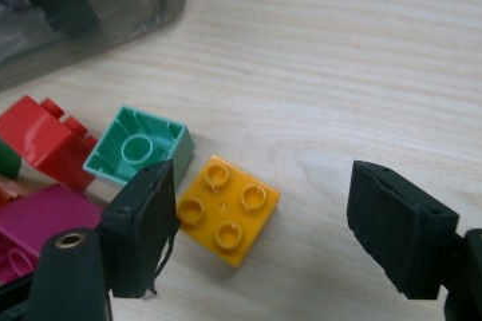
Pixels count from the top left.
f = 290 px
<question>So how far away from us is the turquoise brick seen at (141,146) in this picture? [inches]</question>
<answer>Estimated at 4.8 in.</answer>
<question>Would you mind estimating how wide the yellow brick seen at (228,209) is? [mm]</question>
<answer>Just about 32 mm.</answer>
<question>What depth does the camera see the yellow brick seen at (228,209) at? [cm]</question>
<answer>Estimated at 10.7 cm.</answer>
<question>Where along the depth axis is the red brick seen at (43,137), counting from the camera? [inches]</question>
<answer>It's about 4.4 in away.</answer>
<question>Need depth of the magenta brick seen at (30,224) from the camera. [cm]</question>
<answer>Estimated at 10.1 cm.</answer>
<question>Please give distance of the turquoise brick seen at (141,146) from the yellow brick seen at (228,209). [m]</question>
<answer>That's roughly 0.047 m.</answer>
